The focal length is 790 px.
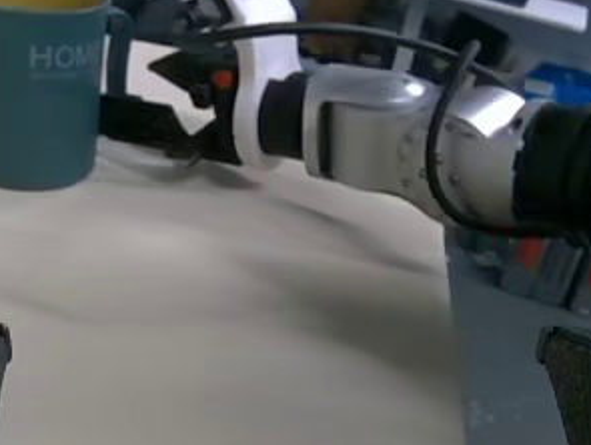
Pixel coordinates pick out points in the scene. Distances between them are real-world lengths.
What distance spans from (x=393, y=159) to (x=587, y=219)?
0.10 m

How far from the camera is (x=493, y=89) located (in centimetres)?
40.1

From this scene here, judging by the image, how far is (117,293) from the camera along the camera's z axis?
34.8 centimetres

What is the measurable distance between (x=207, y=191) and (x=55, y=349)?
0.579ft

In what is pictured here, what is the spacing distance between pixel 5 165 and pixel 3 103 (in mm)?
34

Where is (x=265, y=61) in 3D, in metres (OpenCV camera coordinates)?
(-0.017, -0.087, 0.440)

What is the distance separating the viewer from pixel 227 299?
0.36 metres

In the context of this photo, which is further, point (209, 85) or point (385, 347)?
point (209, 85)

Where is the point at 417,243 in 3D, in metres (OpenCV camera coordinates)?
(0.067, 0.012, 0.453)

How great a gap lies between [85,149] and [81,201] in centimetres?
3.3

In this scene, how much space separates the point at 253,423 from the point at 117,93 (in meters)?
0.25

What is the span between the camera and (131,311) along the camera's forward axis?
33.9 cm

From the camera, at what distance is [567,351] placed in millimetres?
101

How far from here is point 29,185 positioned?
1.377ft

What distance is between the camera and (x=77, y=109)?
42.0 cm

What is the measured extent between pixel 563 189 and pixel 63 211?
0.796 feet

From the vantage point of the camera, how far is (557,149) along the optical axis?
0.37 metres

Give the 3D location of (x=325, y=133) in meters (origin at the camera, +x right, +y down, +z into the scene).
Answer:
(0.015, -0.047, 0.432)

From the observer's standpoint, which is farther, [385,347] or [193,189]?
[193,189]

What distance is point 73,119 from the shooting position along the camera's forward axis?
0.42 m
